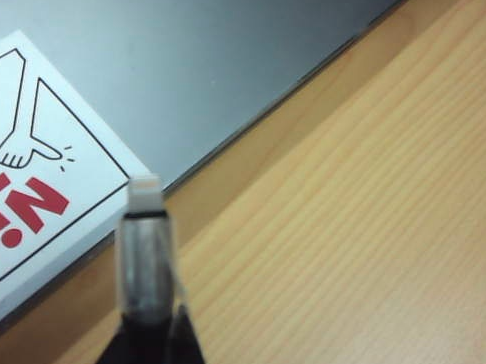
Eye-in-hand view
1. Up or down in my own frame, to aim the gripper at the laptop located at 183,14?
Shift up.
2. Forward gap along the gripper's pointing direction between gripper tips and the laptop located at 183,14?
14.8 centimeters in the pointing direction.
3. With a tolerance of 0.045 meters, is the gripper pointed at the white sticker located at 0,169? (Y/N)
N.
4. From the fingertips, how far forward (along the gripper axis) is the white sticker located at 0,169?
7.4 centimeters along the approach axis.
